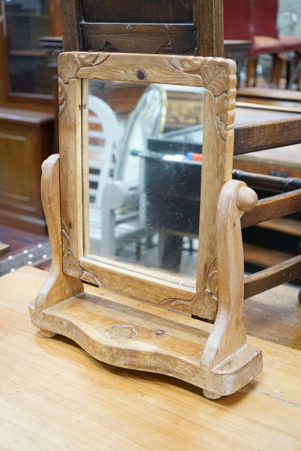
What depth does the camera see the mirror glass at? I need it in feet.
4.5 feet
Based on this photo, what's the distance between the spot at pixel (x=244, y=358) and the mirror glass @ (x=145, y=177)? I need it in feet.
1.3 feet
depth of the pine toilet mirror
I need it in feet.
3.7 feet
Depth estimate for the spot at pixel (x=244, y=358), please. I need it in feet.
3.8 feet
